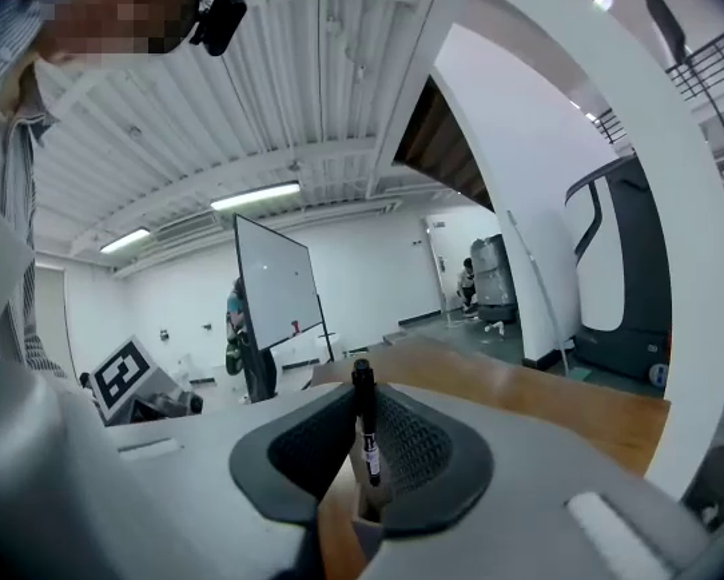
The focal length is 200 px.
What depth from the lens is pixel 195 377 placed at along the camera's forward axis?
311.7 cm

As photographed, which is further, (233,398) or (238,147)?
(233,398)

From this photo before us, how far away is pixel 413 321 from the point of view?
3700mm

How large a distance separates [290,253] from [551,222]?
2.08 meters

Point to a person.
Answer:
(242, 324)

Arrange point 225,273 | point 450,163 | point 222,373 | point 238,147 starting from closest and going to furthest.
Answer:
point 238,147 → point 450,163 → point 222,373 → point 225,273

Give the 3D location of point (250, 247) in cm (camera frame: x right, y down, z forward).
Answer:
(-74.3, -27.4, 123.5)

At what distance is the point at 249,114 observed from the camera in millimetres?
1369

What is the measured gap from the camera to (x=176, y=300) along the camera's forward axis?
3.18 metres

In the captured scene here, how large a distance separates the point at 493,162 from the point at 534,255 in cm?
62.3

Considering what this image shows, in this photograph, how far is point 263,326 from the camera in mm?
1228

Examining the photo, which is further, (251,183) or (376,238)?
(376,238)

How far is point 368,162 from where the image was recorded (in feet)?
8.42

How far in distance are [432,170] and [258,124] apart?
7.301 feet

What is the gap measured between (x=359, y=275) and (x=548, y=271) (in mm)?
2947

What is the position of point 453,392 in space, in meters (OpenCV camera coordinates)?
(0.234, 0.266, 0.469)

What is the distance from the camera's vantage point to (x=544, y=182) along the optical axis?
1007 millimetres

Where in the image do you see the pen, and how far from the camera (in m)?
(368,420), 0.105 m

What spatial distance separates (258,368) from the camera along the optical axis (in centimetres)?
110.0
